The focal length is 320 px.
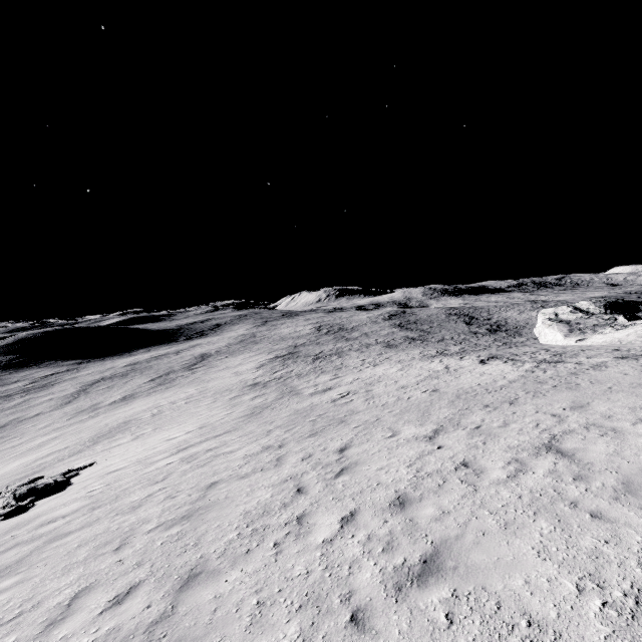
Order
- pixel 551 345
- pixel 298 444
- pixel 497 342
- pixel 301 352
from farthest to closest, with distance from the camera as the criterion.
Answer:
pixel 301 352, pixel 497 342, pixel 551 345, pixel 298 444

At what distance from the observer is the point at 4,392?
61.6m

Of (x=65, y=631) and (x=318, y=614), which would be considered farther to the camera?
(x=65, y=631)

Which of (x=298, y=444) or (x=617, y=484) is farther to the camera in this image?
(x=298, y=444)

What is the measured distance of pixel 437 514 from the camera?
19.6 ft

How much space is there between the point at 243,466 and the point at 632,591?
944 cm

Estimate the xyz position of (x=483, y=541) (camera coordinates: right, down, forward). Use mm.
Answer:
(2543, 3456, 5039)

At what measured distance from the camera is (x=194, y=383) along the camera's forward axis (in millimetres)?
44688

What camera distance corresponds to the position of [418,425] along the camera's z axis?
1154cm

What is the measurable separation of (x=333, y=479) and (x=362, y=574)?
3498 millimetres

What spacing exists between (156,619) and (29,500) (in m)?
13.0

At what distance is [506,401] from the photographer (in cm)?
1273

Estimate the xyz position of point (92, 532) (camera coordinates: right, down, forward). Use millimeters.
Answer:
(-5871, 5432, 8258)

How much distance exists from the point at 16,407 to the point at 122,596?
2550 inches

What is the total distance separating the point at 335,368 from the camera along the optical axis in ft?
122

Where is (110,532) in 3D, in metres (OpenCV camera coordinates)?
(-5.24, 5.27, 8.01)

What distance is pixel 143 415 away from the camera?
3228 cm

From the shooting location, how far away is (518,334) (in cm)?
5375

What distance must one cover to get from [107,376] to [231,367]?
92.4 ft

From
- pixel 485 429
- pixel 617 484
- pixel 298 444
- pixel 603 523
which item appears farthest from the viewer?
pixel 298 444

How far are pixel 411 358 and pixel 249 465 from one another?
2930 centimetres

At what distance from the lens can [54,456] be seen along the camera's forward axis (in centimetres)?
2478

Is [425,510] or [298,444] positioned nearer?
[425,510]
